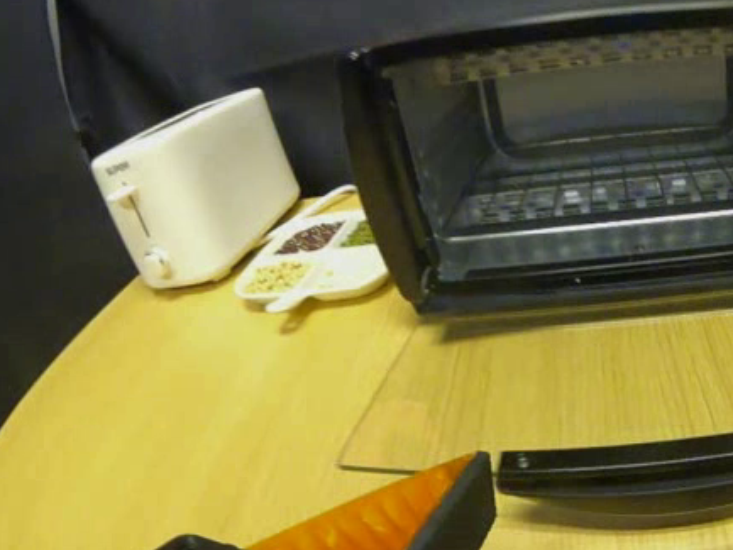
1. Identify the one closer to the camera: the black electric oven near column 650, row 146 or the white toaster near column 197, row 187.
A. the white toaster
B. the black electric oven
B
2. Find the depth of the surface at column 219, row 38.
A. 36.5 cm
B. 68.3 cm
B
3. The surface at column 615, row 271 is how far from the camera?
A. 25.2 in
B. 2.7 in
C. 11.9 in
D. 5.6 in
C
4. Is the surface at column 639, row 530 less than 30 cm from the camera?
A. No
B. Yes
B
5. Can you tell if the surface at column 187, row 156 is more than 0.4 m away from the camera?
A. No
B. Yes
B
